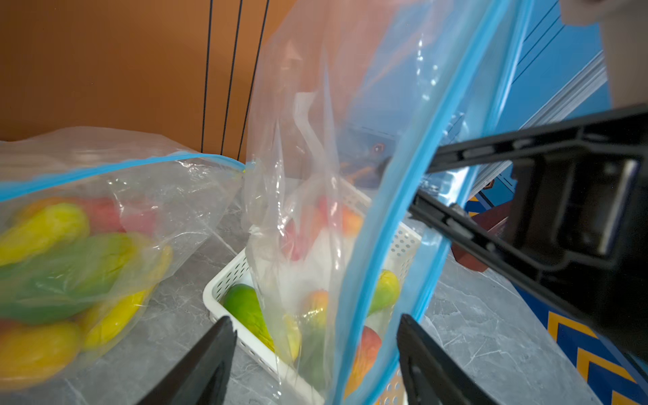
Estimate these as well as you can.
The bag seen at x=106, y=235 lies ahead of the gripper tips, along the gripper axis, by 0.117 m.
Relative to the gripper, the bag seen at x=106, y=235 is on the left.
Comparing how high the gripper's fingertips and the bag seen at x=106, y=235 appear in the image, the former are lower.
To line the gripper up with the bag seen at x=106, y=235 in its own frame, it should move 0.201 m to the left and 0.039 m down.
